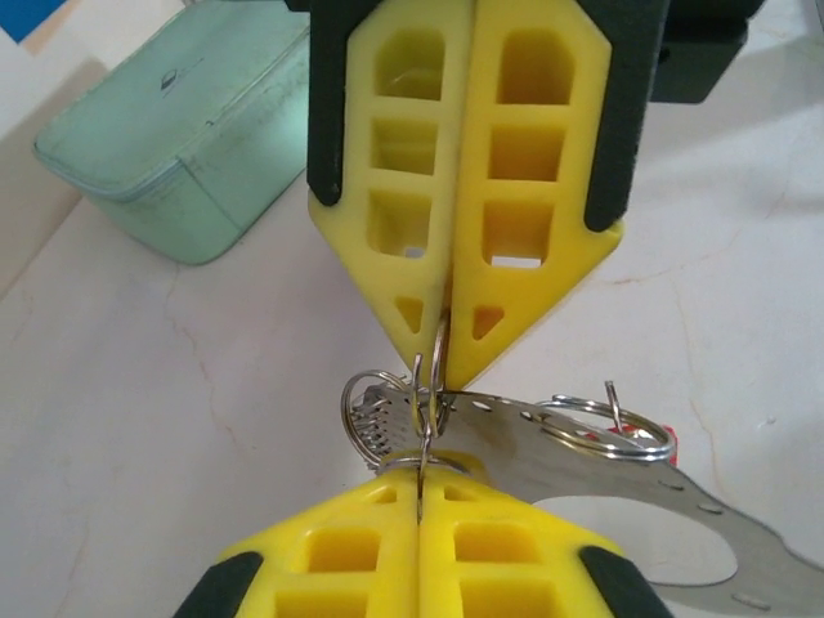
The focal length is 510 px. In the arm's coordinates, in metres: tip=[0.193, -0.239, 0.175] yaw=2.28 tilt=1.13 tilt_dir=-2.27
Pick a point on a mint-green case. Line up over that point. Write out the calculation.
Mint-green case: at (184, 144)
Where the gripper would land: (547, 606)
Offset right in the image ~ -0.204 m
Offset up in the image ~ 0.296 m
Image right, in the arm's axes = (cos(yaw), sin(yaw)) = (cos(2.28), sin(2.28)) = (-0.651, 0.759)
Image up, in the arm's axes = (-sin(yaw), cos(yaw)) = (-0.759, -0.651)
Move = offset right * image right + offset up * image up = -0.204 * (-0.651, 0.759) + 0.296 * (-0.759, -0.651) = (-0.092, -0.348) m
New position = tip + move = (0.193, -0.239) + (-0.092, -0.348) = (0.101, -0.587) m
Distance to move = sqrt((-0.092)**2 + (-0.348)**2) = 0.360 m
Lined up already (within 0.02 m)? 0.360 >= 0.02, so no
